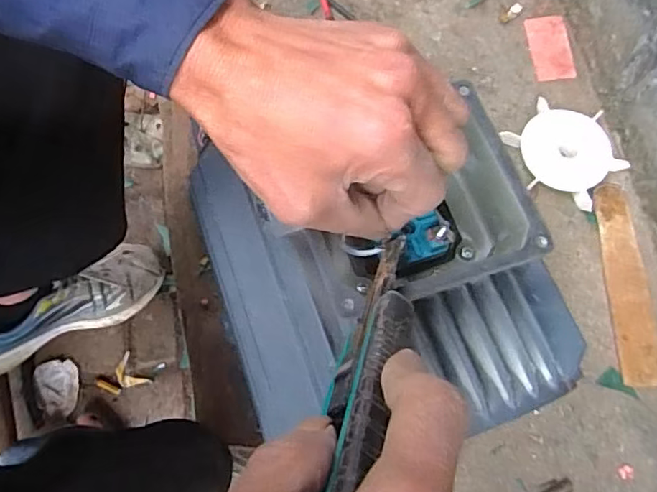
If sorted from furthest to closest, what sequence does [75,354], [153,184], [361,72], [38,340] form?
[153,184] > [75,354] > [38,340] > [361,72]

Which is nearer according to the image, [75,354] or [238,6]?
[238,6]

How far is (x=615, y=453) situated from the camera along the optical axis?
1.780 feet

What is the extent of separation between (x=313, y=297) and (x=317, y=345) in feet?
0.098

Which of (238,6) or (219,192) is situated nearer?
(238,6)

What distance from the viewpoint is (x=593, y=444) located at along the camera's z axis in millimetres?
543

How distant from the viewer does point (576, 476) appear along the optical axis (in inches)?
20.94

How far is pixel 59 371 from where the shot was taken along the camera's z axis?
2.363ft

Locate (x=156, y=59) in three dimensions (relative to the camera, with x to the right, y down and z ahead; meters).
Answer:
(-0.070, -0.076, 0.220)

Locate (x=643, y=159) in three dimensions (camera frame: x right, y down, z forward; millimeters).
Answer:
(346, -96, 599)

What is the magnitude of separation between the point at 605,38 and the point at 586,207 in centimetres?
19.8

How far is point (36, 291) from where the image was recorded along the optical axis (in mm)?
591

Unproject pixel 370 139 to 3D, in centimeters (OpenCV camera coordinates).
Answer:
(1.6, -4.1, 21.1)

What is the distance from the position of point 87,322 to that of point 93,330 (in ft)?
0.114

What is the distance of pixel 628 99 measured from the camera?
611 mm

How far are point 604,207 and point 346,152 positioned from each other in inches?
20.02

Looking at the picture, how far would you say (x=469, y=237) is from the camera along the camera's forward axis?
1.139 ft

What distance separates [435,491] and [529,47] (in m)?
0.676

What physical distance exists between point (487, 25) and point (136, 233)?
0.556 m

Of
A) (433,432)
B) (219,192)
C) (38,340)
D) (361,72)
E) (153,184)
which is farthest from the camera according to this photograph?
(153,184)

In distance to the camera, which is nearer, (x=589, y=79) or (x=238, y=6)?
(x=238, y=6)

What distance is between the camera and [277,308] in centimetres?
36.7

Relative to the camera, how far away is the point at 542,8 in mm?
704
